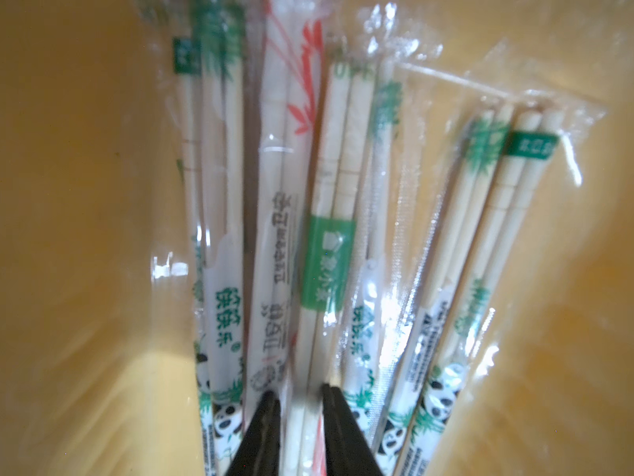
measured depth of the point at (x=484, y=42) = 7.0 centimeters
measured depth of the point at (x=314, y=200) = 8.5 centimeters
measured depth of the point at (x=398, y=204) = 8.5 centimeters
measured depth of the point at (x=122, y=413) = 10.1 centimeters
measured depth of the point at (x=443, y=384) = 10.5 centimeters
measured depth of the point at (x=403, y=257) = 9.1 centimeters
